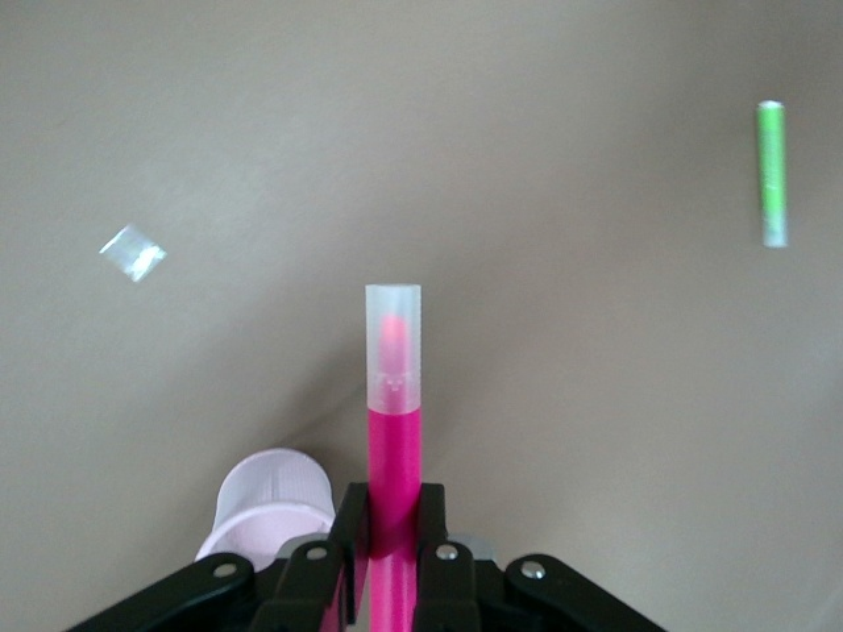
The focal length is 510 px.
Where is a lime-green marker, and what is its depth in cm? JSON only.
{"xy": [771, 111], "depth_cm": 45.6}
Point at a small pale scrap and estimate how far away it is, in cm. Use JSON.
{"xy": [129, 249], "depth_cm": 33.4}
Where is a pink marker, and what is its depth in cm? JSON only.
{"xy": [393, 306], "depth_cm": 14.2}
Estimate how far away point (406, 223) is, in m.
0.39
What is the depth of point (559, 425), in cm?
44.3
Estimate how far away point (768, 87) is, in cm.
46.6
